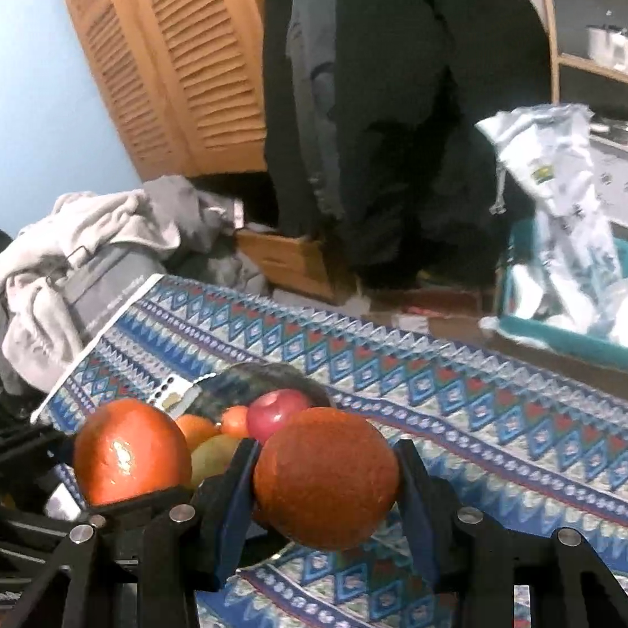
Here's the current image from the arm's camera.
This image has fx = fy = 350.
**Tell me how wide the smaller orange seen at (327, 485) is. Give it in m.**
0.043m.

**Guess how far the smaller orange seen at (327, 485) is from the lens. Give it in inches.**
3.5in.

